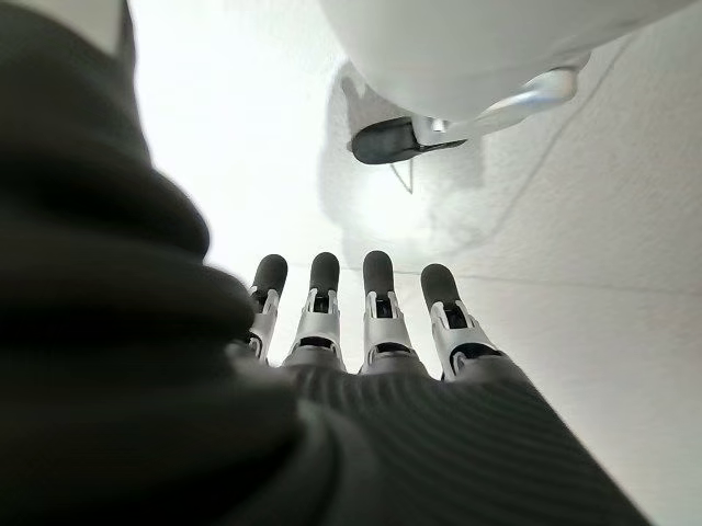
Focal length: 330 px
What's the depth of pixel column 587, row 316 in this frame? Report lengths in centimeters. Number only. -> 27.1
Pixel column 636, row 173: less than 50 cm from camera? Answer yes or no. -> Yes.
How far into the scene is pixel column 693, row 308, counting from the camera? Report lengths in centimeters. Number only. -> 25.8
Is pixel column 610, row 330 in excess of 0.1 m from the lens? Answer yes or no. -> Yes.
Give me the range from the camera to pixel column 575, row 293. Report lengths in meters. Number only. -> 0.268
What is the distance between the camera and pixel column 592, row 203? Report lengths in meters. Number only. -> 0.243
